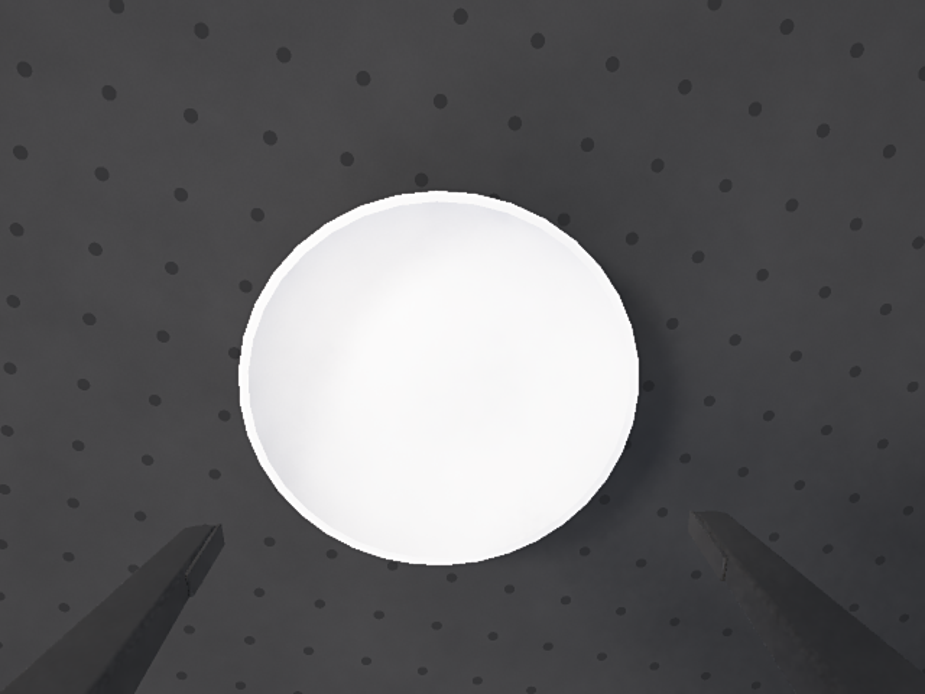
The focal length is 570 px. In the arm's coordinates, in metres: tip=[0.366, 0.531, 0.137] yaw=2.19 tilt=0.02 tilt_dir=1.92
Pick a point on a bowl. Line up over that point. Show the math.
Bowl: at (438, 378)
Where the gripper would land: (447, 354)
Offset right in the picture ~ -0.004 m
Offset up in the picture ~ -0.009 m
Picture right, in the arm's axes = (cos(yaw), sin(yaw)) = (cos(2.19), sin(2.19)) = (-0.580, 0.814)
Picture up, in the arm's axes = (-sin(yaw), cos(yaw)) = (-0.814, -0.580)
Move = offset right * picture right + offset up * picture up = -0.004 * (-0.580, 0.814) + (-0.009) * (-0.814, -0.580) = (0.010, 0.002) m
Goal = tip + move = (0.366, 0.531) + (0.010, 0.002) = (0.376, 0.533) m
Distance to move = sqrt(0.010**2 + 0.002**2) = 0.010 m
Lined up before moving (within 0.02 m)? 0.010 < 0.02, so yes
